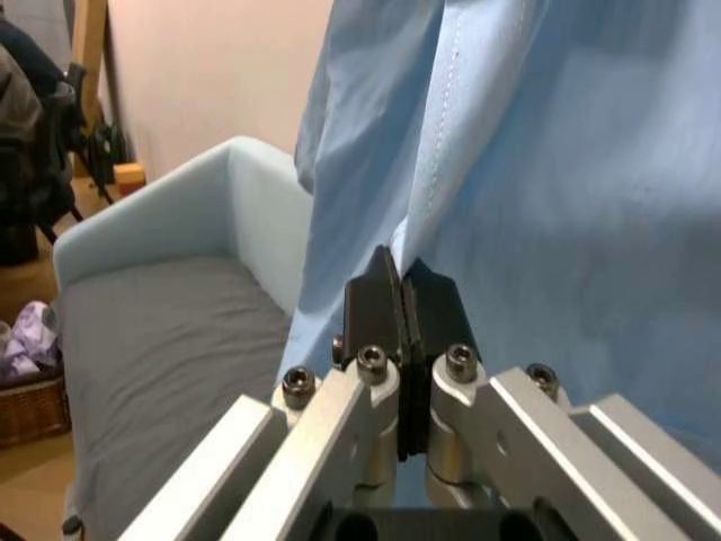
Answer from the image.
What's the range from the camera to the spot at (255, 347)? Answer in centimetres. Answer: It's roughly 106.0 centimetres from the lens.
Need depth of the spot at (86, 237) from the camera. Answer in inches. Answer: The camera is 53.2 inches from the spot at (86, 237).
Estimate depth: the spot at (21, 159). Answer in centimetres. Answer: I'd say 161.2 centimetres.
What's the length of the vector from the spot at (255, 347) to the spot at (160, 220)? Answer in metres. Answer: About 0.735 metres.
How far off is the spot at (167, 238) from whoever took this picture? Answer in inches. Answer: Looks like 59.4 inches.
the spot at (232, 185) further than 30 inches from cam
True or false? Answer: True
